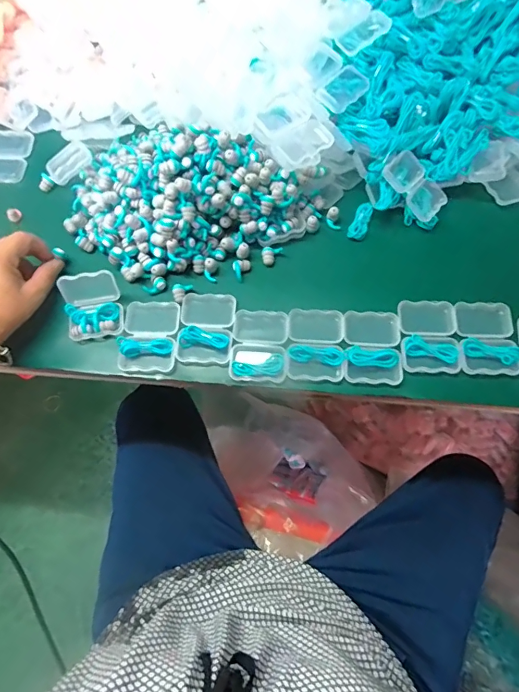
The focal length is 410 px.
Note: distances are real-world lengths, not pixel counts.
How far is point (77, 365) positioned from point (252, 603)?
28.4cm

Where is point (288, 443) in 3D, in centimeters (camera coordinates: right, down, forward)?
(6.5, 21.6, 91.6)

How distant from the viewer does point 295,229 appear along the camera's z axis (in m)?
0.46

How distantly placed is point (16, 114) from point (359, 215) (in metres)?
0.47

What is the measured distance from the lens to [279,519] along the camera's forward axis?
597 millimetres

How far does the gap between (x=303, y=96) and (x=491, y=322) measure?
0.31 metres

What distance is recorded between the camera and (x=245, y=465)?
0.92m

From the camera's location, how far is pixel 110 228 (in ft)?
1.45

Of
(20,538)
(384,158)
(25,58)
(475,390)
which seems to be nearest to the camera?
(475,390)

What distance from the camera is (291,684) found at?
0.28 m

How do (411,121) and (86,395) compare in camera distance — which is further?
(86,395)

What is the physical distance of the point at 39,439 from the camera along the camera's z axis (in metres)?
1.16

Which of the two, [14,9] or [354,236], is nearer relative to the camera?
[354,236]

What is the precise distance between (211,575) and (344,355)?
0.26 m

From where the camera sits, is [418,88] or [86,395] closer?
[418,88]

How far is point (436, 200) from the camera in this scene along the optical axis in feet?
1.57

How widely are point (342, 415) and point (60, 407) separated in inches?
30.99

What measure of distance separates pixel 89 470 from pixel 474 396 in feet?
3.25

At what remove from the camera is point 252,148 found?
1.446 feet

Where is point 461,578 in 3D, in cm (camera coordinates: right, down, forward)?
(21.8, 25.0, 44.7)

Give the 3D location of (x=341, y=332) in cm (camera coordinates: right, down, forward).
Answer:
(8.3, -1.4, 42.1)

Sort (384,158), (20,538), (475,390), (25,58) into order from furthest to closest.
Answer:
(20,538) > (25,58) > (384,158) > (475,390)

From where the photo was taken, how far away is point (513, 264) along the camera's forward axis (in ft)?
1.59
